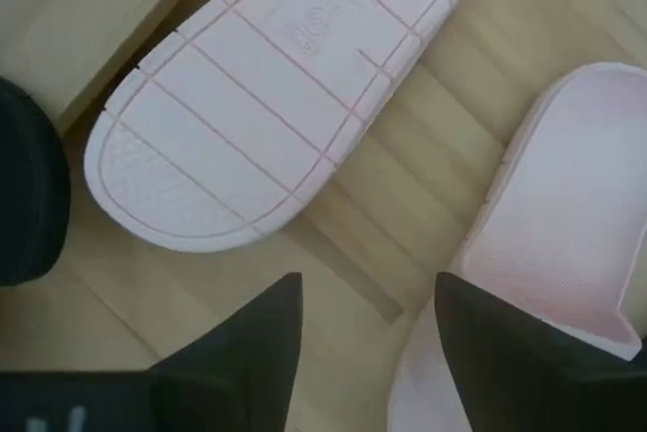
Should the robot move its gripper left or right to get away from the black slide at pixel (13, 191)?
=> Right
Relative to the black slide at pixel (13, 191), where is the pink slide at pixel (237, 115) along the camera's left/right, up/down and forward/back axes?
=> Right: 0.112 m, up: 0.036 m and back: 0.004 m
